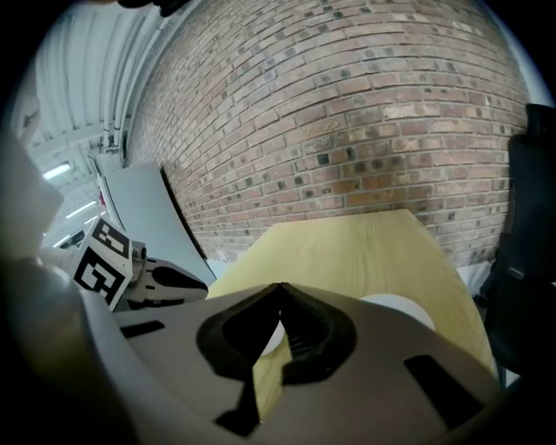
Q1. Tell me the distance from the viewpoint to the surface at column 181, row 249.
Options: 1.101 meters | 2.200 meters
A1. 1.101 meters

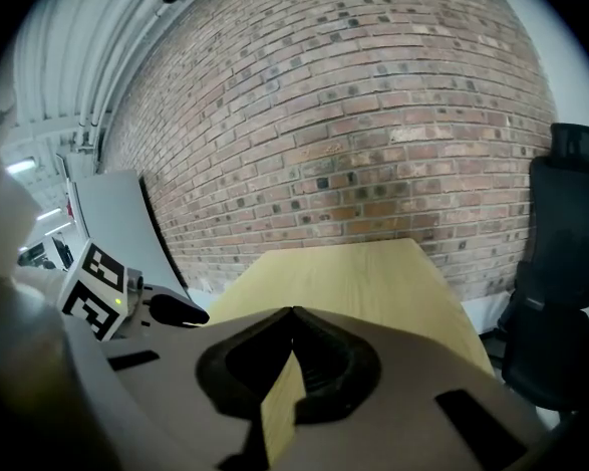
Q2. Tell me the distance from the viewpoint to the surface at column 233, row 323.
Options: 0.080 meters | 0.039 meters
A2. 0.080 meters

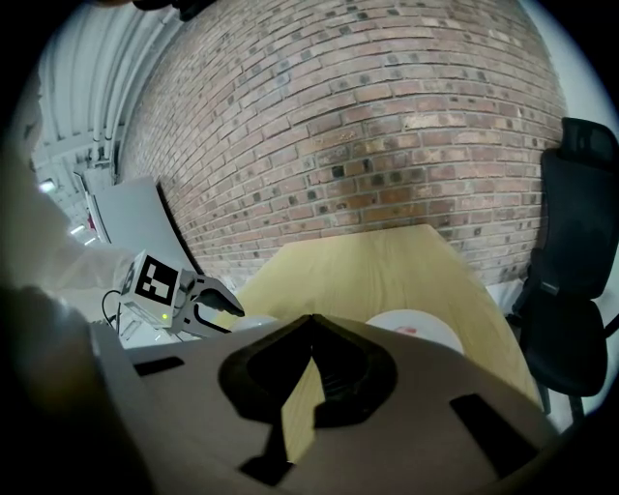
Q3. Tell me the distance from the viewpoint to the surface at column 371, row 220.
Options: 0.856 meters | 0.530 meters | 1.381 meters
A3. 0.530 meters

